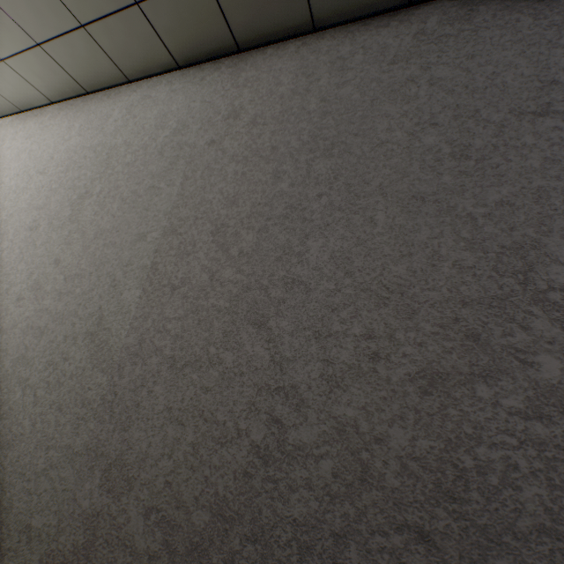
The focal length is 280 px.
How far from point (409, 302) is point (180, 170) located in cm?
143

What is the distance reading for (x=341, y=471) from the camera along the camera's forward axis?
875 millimetres

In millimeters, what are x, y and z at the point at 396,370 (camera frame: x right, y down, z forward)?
(371, 288, 917)

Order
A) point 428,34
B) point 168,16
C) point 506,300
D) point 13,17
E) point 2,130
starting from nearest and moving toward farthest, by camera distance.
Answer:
point 506,300
point 428,34
point 168,16
point 13,17
point 2,130

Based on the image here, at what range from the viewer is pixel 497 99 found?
3.64 ft

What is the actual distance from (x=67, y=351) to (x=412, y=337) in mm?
1651

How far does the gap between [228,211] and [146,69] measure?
1571 mm

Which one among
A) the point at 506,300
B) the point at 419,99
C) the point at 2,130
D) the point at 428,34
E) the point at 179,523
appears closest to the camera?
the point at 506,300

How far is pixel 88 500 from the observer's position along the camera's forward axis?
1143 mm

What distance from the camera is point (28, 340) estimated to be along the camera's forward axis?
1.61 m

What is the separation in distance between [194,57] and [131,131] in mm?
661

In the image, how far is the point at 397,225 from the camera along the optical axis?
1079 mm

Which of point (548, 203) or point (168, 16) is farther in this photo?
point (168, 16)

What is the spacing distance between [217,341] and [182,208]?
2.57 feet

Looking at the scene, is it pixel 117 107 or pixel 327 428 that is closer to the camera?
pixel 327 428

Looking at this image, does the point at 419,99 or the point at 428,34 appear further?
the point at 428,34

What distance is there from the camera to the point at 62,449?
1271 millimetres

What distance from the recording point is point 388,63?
1.37m

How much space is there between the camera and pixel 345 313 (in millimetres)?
1036

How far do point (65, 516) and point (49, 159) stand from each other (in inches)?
96.3

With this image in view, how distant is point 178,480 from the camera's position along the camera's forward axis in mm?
1042

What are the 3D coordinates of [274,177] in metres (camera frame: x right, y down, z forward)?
(-0.04, -0.51, 1.38)

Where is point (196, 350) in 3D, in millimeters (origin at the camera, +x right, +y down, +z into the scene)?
(-367, 291, 1203)
